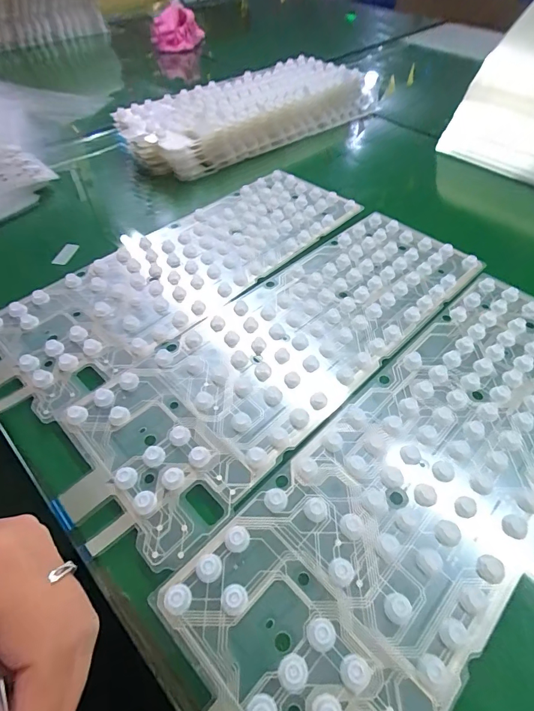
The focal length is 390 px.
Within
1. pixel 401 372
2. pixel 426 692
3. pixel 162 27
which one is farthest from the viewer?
pixel 162 27

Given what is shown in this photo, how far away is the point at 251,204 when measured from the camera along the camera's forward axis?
39.6 cm

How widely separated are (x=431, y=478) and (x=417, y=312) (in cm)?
13.3

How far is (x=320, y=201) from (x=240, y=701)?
0.389 metres

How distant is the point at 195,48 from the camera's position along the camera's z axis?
796 mm

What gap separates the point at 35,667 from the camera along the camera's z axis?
0.120 metres

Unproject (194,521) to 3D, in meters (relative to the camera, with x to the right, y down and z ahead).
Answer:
(-0.038, 0.087, 0.205)

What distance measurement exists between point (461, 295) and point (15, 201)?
0.434 metres

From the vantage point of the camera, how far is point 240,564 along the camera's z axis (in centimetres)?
19.3

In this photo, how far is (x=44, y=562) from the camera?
14.7 cm

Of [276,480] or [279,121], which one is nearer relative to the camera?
[276,480]

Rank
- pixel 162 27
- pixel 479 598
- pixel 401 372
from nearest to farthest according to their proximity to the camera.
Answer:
pixel 479 598
pixel 401 372
pixel 162 27

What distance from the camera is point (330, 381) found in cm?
26.2

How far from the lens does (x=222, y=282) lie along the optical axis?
1.064 ft

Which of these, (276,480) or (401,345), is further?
(401,345)

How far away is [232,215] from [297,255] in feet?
0.277

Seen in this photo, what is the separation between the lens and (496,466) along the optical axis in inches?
8.88

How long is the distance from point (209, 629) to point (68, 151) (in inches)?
21.94

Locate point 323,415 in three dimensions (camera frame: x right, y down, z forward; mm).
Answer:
(35, 38, 245)

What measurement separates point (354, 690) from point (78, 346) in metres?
0.249

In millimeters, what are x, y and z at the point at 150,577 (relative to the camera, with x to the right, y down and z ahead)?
(-57, 108, 190)

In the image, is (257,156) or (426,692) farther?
(257,156)

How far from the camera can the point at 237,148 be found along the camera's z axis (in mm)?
456
